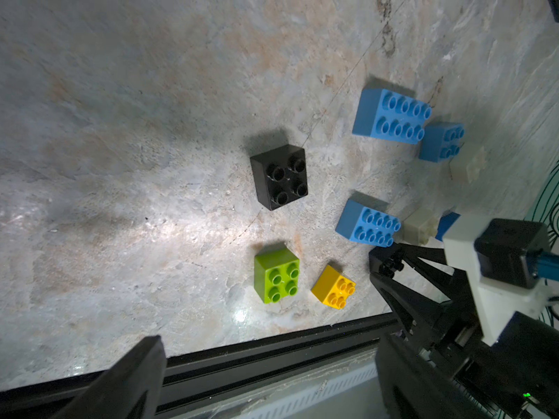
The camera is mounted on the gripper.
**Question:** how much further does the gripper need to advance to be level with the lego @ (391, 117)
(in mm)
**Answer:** 131

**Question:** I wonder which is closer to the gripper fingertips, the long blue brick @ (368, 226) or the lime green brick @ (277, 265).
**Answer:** lime green brick

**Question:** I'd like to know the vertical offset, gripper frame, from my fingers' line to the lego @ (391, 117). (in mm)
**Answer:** up 68

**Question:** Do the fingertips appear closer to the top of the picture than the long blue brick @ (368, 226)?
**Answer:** no

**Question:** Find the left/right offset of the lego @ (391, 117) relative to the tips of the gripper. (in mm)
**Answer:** right 94

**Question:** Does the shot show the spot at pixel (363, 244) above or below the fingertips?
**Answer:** above

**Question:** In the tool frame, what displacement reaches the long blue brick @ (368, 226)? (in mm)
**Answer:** right 91, down 20, forward 127

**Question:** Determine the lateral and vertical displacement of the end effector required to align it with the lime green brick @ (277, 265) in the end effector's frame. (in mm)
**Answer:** right 6, down 26

